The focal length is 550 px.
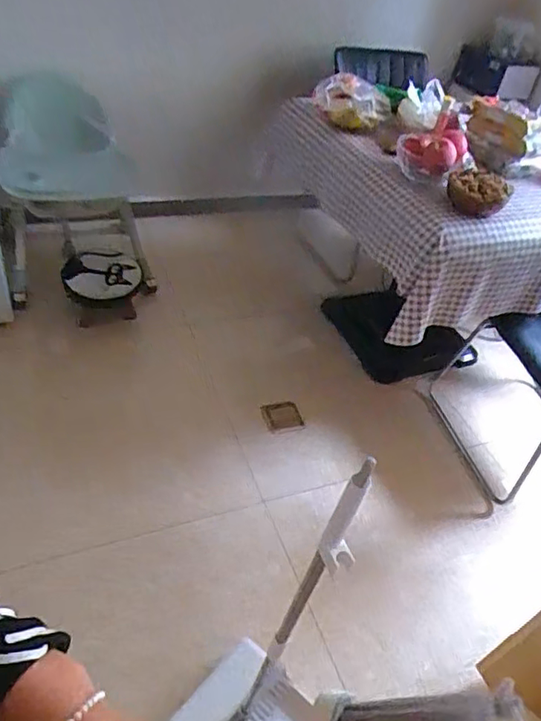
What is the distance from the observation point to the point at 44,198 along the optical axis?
79.32 inches

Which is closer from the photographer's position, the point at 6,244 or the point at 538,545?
the point at 538,545

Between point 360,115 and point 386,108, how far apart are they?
0.314ft

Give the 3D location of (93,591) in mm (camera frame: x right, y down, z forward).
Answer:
(-468, 609, 1458)

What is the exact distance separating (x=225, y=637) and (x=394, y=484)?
0.958 meters

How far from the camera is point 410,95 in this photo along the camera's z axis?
5.842ft

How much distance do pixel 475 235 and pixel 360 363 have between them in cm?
96.4

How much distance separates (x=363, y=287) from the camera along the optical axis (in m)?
2.443

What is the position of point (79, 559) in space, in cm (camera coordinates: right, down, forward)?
(-50.9, 53.1, 147.5)

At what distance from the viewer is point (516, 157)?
171.2 cm

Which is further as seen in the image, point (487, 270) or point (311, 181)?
point (311, 181)

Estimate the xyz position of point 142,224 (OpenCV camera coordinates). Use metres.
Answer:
(-0.598, -0.632, 2.577)

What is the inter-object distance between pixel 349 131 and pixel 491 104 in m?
0.430

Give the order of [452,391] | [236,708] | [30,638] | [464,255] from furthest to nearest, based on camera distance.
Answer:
[452,391], [464,255], [236,708], [30,638]

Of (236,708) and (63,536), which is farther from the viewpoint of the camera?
(63,536)

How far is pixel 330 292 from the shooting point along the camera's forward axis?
2.560m

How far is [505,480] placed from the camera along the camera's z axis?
2.067 m

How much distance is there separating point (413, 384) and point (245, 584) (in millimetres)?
1108

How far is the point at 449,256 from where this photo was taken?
135.5cm

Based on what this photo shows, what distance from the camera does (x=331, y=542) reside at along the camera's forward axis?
59.4cm

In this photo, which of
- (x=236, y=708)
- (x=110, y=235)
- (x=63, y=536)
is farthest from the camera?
(x=110, y=235)

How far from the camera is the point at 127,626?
4.755 feet

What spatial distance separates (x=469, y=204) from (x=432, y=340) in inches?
32.42
